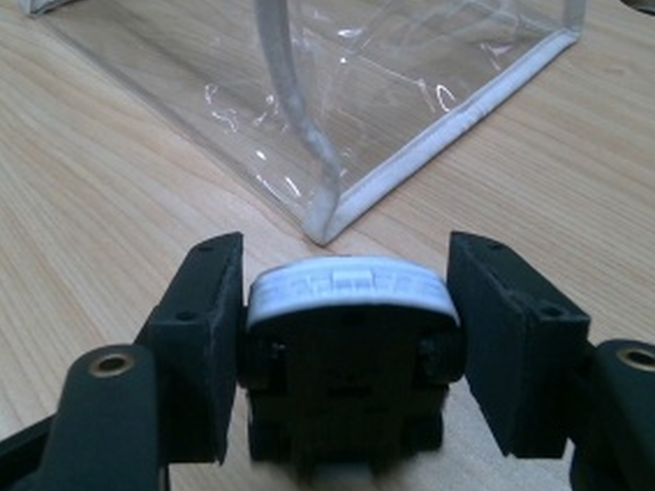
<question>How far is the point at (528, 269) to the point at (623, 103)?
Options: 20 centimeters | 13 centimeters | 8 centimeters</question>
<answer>20 centimeters</answer>
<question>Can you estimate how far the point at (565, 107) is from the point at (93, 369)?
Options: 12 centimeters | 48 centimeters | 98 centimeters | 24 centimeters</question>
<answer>24 centimeters</answer>
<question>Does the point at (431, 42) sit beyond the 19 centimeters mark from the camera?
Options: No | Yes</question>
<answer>Yes</answer>
